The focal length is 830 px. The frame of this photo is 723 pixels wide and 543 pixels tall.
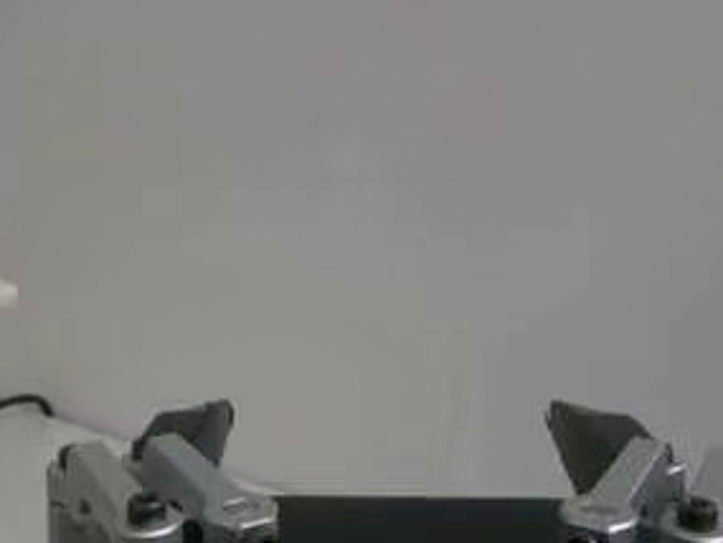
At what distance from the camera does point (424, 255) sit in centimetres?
57.5

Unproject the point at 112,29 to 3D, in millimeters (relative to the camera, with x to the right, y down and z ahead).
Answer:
(-191, -186, 624)

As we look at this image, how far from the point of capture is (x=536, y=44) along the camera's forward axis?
533 mm

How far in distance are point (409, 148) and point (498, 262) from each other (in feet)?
0.32

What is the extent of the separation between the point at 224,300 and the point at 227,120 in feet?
0.44

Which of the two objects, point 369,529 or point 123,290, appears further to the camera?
point 123,290

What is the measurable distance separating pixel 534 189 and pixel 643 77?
0.10m

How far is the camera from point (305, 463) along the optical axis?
24.42 inches

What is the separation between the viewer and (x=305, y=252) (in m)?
0.60

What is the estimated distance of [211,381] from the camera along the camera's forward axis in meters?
0.63

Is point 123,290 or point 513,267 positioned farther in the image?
point 123,290

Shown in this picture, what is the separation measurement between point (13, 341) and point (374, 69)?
0.37 metres

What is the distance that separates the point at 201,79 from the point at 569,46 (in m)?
0.27

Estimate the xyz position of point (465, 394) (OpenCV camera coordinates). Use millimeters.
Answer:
(71, 84, 579)

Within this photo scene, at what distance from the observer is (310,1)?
0.58 meters

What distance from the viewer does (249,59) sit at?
596 millimetres

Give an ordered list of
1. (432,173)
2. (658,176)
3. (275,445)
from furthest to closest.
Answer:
(275,445), (432,173), (658,176)

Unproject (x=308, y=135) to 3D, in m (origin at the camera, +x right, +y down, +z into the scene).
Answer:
(-0.038, -0.097, 0.590)

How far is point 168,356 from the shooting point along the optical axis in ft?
2.10

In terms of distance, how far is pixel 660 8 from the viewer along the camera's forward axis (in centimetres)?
50.6

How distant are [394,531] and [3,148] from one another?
0.60m

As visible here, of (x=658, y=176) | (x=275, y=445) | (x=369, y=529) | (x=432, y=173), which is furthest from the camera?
(x=275, y=445)

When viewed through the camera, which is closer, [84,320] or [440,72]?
[440,72]
